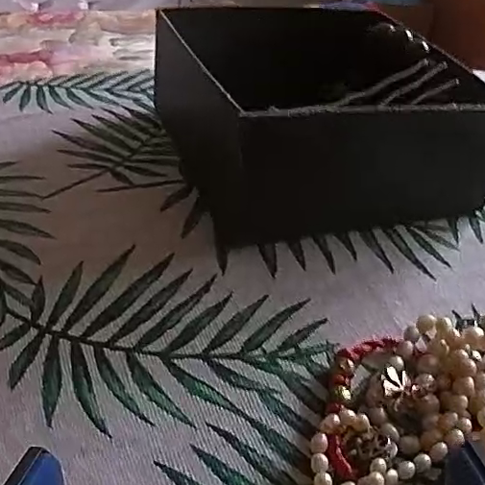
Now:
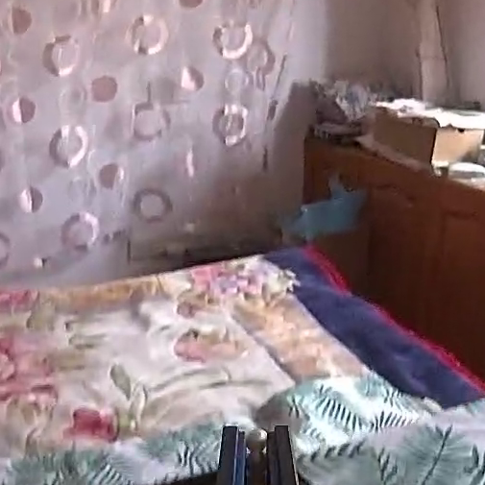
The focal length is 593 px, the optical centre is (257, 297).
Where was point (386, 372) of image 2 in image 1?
hidden
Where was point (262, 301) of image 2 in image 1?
hidden
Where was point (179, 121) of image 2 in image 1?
out of view
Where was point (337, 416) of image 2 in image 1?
hidden
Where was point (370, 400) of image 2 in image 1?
hidden
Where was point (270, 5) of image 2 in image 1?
out of view
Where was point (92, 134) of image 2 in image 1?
out of view
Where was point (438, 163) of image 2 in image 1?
out of view
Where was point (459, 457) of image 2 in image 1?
out of view
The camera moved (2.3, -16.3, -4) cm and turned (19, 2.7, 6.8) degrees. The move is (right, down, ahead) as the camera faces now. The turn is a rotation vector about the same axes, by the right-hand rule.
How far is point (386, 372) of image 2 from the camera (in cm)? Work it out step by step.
Match in image 1: hidden, so can't triangulate
Depth ≈ 113.9 cm
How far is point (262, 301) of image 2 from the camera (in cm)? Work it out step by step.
Match in image 1: hidden, so can't triangulate
Depth ≈ 143.7 cm
